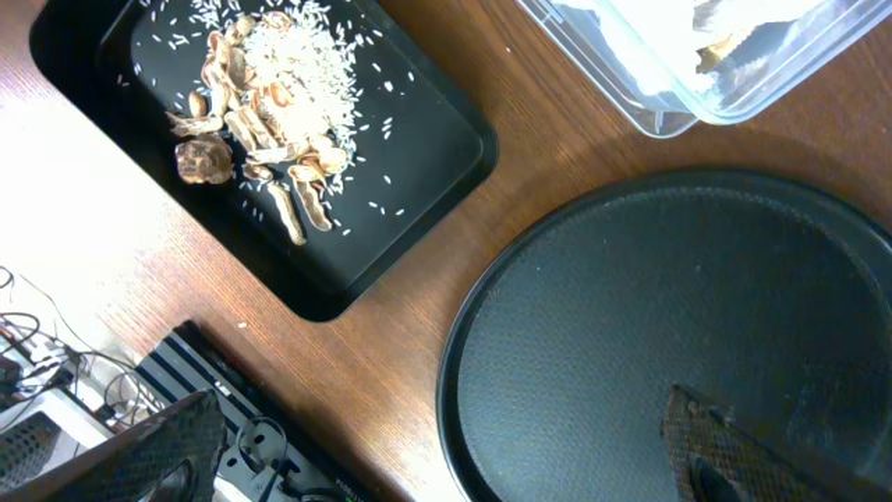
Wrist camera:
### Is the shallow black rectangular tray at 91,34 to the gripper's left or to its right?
Measured against the claw, the shallow black rectangular tray at 91,34 lies left.

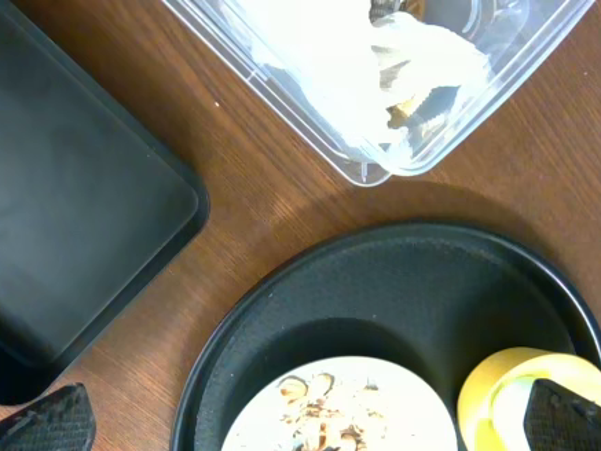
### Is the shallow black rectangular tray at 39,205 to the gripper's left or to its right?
Measured against the claw, the shallow black rectangular tray at 39,205 lies left.

